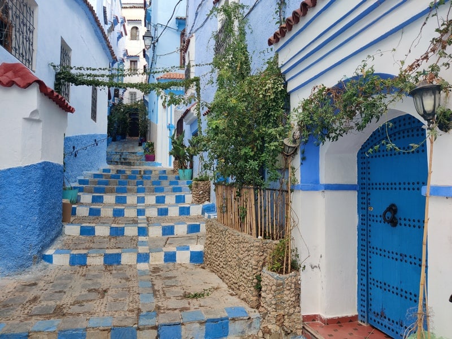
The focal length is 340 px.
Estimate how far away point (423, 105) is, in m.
2.25
